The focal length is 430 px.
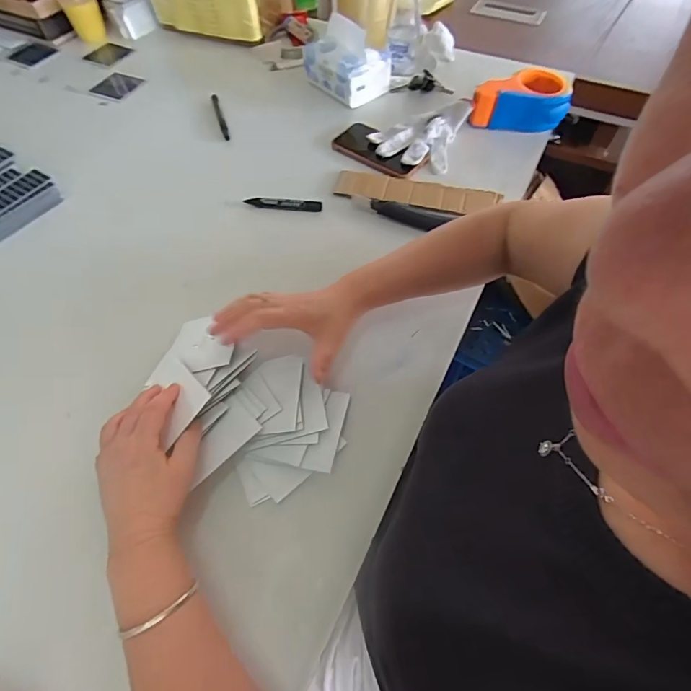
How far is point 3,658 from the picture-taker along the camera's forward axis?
0.35 metres

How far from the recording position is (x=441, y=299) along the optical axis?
528mm

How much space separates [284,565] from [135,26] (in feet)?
3.56

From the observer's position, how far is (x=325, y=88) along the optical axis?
778mm

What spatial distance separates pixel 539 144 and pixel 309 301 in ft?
1.79

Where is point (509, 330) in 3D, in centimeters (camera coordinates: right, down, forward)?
(37.4, -3.4, 96.9)

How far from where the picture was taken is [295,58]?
862 millimetres

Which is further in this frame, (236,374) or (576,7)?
(576,7)

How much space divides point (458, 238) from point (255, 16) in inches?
29.01

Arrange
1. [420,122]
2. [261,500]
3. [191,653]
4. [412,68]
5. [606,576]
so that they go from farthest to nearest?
[412,68], [420,122], [261,500], [191,653], [606,576]

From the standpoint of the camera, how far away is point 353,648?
18.24 inches

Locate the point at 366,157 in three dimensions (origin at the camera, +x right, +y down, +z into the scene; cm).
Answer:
(3.2, -29.6, 67.1)

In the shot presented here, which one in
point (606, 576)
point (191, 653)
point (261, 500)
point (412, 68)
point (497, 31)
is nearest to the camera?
point (606, 576)

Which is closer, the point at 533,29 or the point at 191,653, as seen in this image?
the point at 191,653

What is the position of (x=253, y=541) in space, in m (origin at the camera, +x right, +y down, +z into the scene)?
(-0.084, 0.178, 0.387)

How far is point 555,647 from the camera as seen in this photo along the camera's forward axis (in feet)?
0.55

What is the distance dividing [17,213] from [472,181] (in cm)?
67.5

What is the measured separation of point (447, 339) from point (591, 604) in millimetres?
358

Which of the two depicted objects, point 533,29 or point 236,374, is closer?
point 236,374

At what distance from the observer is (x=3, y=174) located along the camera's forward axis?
2.049 feet

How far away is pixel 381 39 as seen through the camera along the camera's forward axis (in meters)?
0.88

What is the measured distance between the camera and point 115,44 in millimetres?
904

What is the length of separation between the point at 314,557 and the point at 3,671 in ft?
0.86
